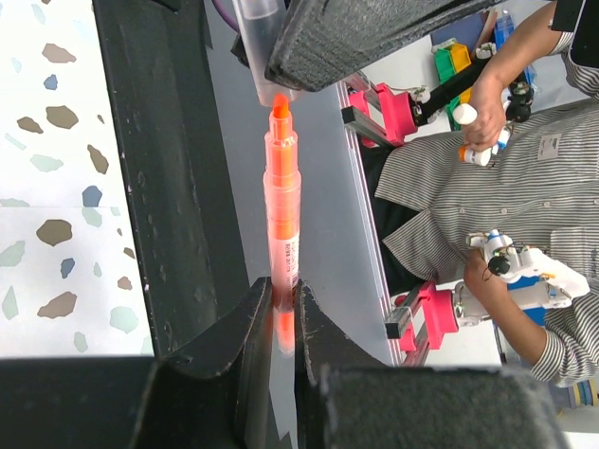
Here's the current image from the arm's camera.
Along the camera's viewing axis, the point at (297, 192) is 103 millimetres out.
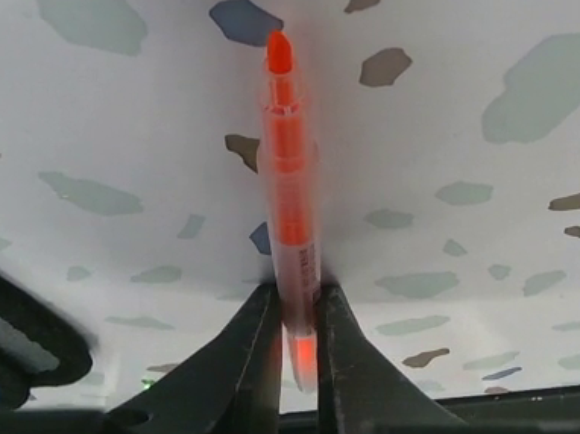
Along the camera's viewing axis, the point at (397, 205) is 116 millimetres out.
